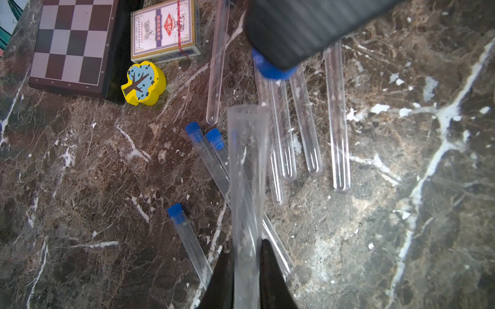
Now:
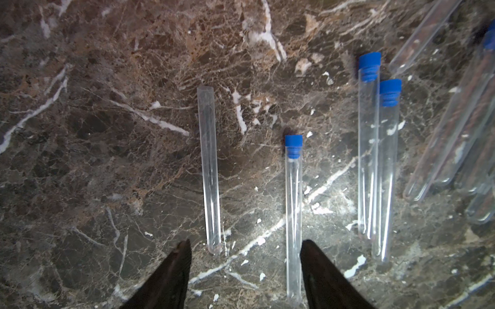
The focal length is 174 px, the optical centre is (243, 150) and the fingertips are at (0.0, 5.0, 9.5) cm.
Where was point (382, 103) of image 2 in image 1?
[216, 147]
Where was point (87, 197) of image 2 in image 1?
out of view
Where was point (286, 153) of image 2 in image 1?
[175, 222]
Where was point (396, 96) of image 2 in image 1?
[220, 139]
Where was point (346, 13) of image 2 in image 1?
[170, 109]
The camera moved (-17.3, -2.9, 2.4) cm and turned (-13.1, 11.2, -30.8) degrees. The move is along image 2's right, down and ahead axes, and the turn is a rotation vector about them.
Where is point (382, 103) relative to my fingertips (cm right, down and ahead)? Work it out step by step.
In image 1: (216, 147)
Lens distortion: small
Corrected for the turn = (216, 147) rotated by (13.1, -11.2, 30.8) degrees = (196, 83)
Parallax in x = 196 − 382 = -186 px
Pixels from centre = 196 − 243 = -47 px
Depth = (focal length × move right − pixels from centre × move ahead) / parallax = (174 × (-17.3) − (-47) × 2.4) / (-186) = (-3010.2 − (-112.8)) / (-186) = -2897.4 / (-186) = 15.6 cm
Right of the camera ≈ 12.5 cm
Down from the camera ≈ -3.9 cm
Offset = (right, down, depth) − fingertips = (12.5, -3.9, 15.6) − (0.0, 5.0, 9.5) = (12.5, -8.9, 6.1) cm
Would the fingertips close on that exact spot? no
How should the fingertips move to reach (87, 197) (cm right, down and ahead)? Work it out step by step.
In image 1: out of view, so can't triangulate
Depth ≈ 18.4 cm
Right of the camera ≈ -16.6 cm
Down from the camera ≈ 4.7 cm
Offset = (right, down, depth) − fingertips = (-16.6, 4.7, 18.4) − (0.0, 5.0, 9.5) = (-16.6, -0.3, 8.9) cm
Would the fingertips close on that exact spot? no
